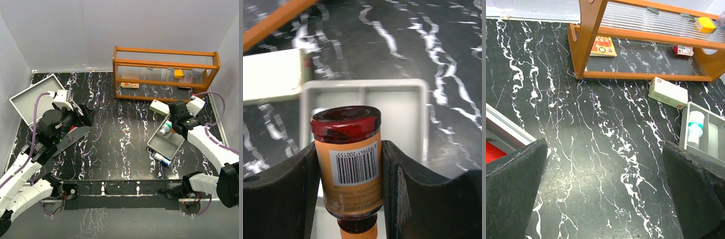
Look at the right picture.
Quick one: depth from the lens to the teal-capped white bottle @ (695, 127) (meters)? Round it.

0.52 meters

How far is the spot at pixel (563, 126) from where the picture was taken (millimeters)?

444 millimeters

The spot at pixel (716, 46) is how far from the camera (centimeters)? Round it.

51 centimeters

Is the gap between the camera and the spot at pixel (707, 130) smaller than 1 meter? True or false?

true

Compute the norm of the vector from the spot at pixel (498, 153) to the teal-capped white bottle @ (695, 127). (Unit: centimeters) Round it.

47 centimeters

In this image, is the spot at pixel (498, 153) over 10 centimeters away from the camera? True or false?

true

